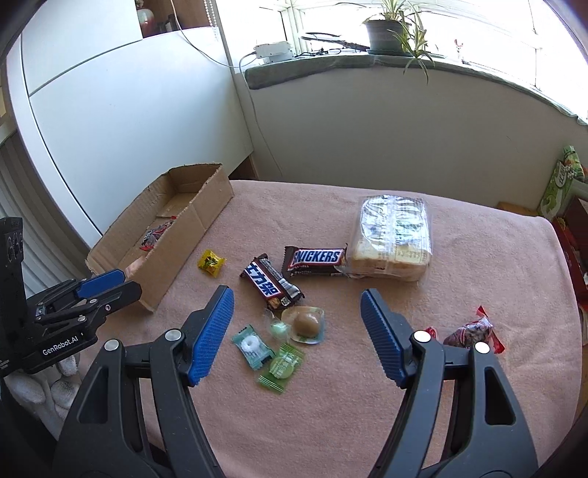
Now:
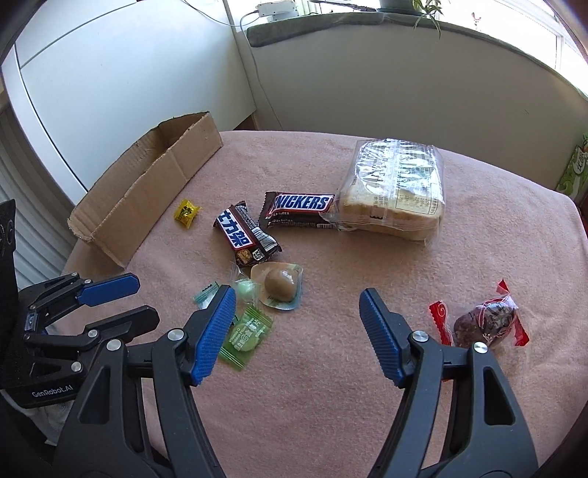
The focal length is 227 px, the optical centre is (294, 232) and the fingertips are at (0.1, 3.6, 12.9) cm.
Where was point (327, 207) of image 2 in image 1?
[339, 260]
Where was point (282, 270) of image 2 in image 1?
[307, 313]
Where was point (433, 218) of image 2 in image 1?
[423, 265]
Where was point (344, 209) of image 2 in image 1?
[354, 262]
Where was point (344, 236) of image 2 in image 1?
[353, 282]
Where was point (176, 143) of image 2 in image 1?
[196, 196]
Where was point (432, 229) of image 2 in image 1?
[423, 272]
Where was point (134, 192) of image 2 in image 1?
[161, 243]
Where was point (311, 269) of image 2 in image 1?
[329, 310]
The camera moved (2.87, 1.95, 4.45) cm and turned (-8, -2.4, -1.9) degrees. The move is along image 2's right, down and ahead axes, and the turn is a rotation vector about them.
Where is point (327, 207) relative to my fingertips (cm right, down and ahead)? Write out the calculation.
Same point in image 1: (339, 260)
Lens distortion: small
Corrected for the turn = (339, 260) rotated by (8, 2.4, 1.9) degrees = (348, 230)
Shift in y = 230 - 207 = 23 px
Pixels from centre = 230 - 232 = -2 px
Depth = (focal length * move down - pixels from centre * move ahead) / shift = (227 * 1.95 - (-2) * 4.45) / 23 = (442.65 - (-8.9)) / 23 = 451.55 / 23 = 19.6 cm
Right of the camera = (x - centre x) * depth / focal length = (327 - 294) * 19.6 / 227 = 2.8 cm
Down from the camera = (y - centre y) * depth / focal length = (207 - 232) * 19.6 / 227 = -2.2 cm
From the fingertips = (right, down, depth) - fingertips = (2.8, -2.2, 19.6) - (0.1, 3.6, 12.9) = (2.7, -5.8, 6.7) cm
Between the fingers? no
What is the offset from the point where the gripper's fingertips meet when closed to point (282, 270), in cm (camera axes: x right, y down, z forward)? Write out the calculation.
Same point in image 1: (307, 313)
Lens distortion: small
Corrected for the turn = (307, 313) rotated by (8, 2.4, 1.9) degrees = (314, 279)
Shift in x = 314 - 282 = 32 px
Pixels from centre = 314 - 294 = 20 px
Depth = (focal length * move right - pixels from centre * move ahead) / shift = (227 * 2.87 - 20 * 4.45) / 32 = (651.49 - 89) / 32 = 562.49 / 32 = 17.6 cm
Right of the camera = (x - centre x) * depth / focal length = (282 - 294) * 17.6 / 227 = -0.9 cm
Down from the camera = (y - centre y) * depth / focal length = (270 - 232) * 17.6 / 227 = 2.9 cm
From the fingertips = (right, down, depth) - fingertips = (-0.9, 2.9, 17.6) - (0.1, 3.6, 12.9) = (-1.0, -0.7, 4.7) cm
Between the fingers? no
